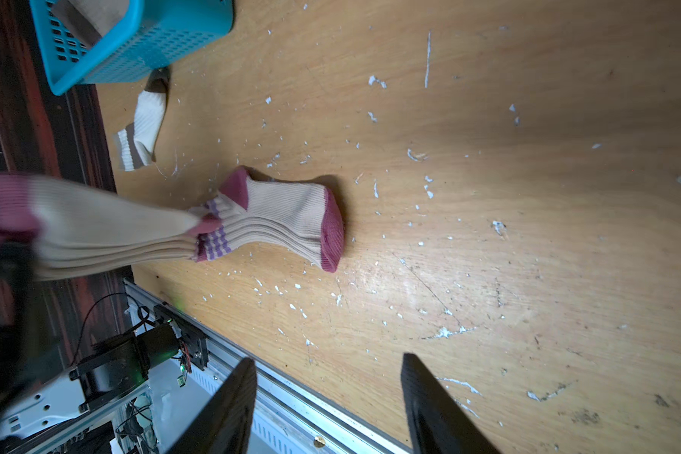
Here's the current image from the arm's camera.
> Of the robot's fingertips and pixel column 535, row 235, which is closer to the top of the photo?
pixel column 535, row 235
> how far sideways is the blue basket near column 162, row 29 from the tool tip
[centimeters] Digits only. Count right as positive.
-14.7
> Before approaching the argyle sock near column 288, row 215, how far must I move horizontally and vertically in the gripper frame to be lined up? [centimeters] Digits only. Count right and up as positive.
[-3.6, -2.3]
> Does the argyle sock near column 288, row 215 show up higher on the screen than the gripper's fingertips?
yes
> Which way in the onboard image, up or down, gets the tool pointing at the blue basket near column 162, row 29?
up
